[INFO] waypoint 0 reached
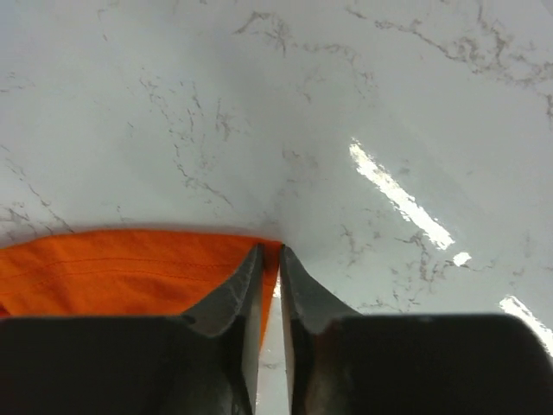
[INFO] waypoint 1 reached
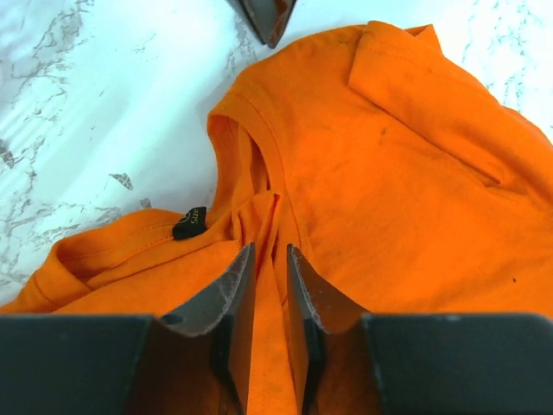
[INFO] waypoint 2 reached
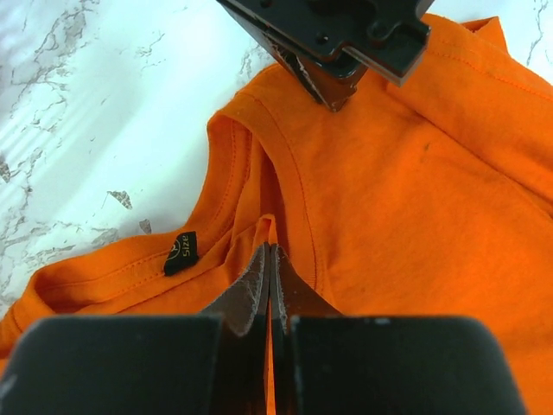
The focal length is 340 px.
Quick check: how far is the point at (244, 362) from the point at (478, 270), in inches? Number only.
6.7
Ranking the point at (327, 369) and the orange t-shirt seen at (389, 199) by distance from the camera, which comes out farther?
orange t-shirt seen at (389, 199)
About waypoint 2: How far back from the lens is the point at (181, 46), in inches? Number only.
7.3
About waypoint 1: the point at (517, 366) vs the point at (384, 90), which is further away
point at (384, 90)
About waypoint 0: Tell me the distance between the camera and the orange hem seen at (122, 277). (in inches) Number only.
6.2
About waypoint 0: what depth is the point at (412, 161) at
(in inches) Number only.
5.4
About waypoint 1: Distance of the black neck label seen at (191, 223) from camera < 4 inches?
No
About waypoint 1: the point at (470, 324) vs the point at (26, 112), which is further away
point at (26, 112)
